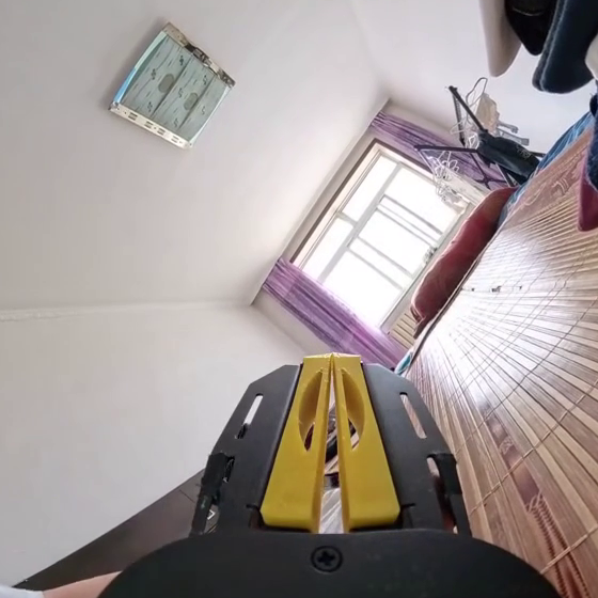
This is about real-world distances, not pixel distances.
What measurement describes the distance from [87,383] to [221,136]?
2.404 m

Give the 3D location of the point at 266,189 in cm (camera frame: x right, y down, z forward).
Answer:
(-39.8, -128.3, 342.8)

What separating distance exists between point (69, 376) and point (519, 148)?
4.227 meters

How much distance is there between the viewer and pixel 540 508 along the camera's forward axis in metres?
0.063

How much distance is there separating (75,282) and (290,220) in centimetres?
283.6

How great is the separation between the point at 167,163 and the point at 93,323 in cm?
161.9

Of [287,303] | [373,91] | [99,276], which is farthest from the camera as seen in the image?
[287,303]

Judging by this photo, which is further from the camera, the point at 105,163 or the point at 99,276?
the point at 99,276

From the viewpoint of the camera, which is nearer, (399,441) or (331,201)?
(399,441)

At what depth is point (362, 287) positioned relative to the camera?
427.5 centimetres

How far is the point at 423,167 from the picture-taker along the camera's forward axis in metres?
3.626

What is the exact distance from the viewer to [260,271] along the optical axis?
14.645 feet

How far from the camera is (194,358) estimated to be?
3.136 meters

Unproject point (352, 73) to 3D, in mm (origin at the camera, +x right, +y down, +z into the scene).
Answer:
(556, -2677, 2969)

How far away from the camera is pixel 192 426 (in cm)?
245.5

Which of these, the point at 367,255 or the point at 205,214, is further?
the point at 367,255

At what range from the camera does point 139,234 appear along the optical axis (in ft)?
8.392

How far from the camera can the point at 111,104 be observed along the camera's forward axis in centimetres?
160.0

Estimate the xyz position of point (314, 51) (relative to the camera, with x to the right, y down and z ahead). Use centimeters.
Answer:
(8.1, -247.3, 244.9)

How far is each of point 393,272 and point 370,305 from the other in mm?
582

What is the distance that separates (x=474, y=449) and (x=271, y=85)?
316.0cm

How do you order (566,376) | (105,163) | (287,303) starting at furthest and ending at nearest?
(287,303) > (105,163) > (566,376)

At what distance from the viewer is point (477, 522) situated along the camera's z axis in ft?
0.293
